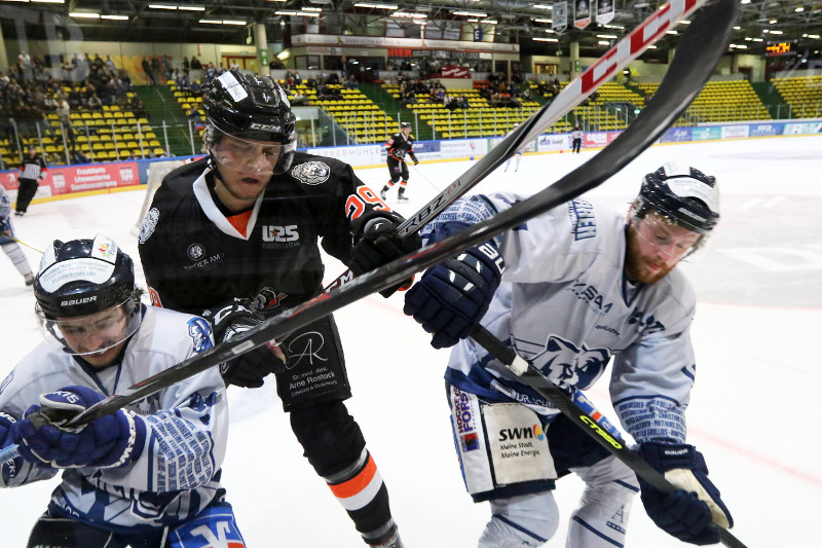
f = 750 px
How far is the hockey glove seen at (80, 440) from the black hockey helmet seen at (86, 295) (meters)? Around 0.342 m, point to point.
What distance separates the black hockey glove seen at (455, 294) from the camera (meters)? That's 1.614 m.
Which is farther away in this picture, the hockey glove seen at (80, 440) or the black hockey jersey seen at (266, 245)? Probably the black hockey jersey.
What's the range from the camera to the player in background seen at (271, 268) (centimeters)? The camera is 243.6 cm from the player in background seen at (271, 268).
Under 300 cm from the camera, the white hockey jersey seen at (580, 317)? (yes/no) Yes
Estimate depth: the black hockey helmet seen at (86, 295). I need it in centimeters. 169.5 cm.
